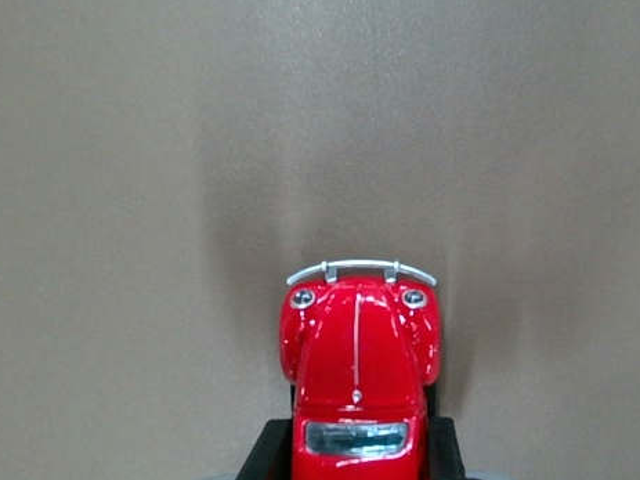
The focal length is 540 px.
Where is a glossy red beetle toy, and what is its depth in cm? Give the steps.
Pixel: (360, 332)
Edge pixels: (293, 415), (426, 415)
Span in the image = 426 - 293 = 133 px
Real span ≈ 3.4 cm
Depth = focal length × real span / span in the image = 540 × 3.4 / 133 = 13.8 cm
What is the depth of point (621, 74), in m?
0.151
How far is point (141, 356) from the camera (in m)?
0.163
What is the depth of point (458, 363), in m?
0.162
